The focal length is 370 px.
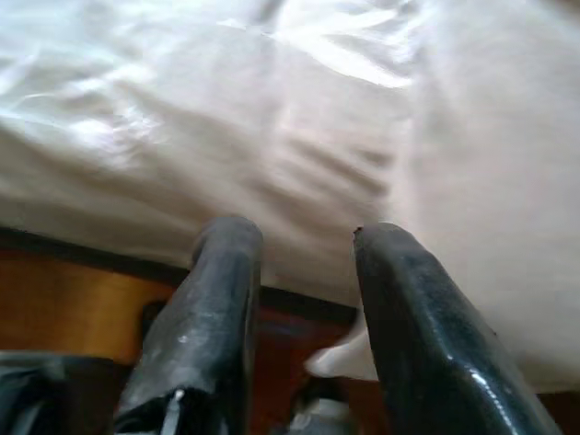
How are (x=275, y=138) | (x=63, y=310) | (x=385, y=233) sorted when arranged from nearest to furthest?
(x=385, y=233) < (x=275, y=138) < (x=63, y=310)

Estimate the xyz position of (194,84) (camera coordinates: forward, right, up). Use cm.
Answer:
(24.9, -6.4, 9.0)

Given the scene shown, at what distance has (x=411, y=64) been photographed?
248 mm

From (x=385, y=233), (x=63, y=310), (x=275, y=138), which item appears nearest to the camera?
(x=385, y=233)

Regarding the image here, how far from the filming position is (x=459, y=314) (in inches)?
2.39

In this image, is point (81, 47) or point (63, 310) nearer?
point (81, 47)

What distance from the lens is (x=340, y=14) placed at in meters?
0.26

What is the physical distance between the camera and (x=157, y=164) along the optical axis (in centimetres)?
24.5

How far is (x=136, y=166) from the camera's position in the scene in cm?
24.5

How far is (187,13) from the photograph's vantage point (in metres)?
0.26

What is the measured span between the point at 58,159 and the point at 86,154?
0.02 meters

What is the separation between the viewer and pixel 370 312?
3.39 inches

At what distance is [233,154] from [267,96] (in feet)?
0.15

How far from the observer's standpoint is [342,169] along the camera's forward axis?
23.8cm

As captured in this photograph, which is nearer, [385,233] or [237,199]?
[385,233]

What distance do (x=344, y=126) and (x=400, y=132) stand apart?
0.04 meters

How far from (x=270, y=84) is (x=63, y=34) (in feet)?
0.50

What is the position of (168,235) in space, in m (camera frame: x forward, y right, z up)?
(0.265, -0.086, -0.013)

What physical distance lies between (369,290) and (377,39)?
222mm

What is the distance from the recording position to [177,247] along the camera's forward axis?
0.28 m

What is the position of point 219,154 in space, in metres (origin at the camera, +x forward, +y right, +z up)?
(0.243, -0.046, 0.041)

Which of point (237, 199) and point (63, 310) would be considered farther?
point (63, 310)

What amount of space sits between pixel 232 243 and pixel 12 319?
1.03 meters
